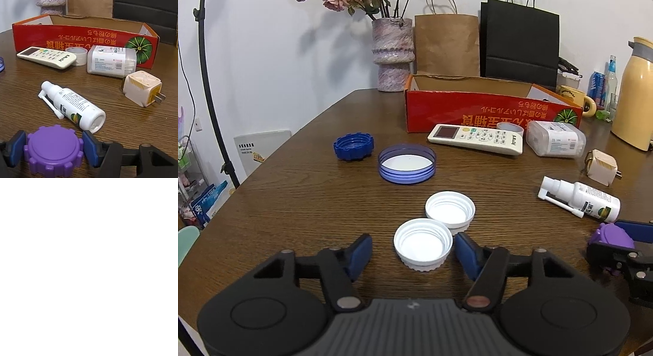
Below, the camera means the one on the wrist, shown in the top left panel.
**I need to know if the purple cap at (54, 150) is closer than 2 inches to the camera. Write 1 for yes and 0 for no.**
0

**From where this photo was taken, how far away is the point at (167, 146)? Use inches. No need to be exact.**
~7 inches.

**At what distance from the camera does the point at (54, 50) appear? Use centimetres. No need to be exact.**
~33 centimetres.

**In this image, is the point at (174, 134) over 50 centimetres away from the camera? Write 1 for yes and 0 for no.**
0

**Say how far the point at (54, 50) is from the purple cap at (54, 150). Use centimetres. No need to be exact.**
~25 centimetres.

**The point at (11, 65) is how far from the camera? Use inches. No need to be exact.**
~13 inches.

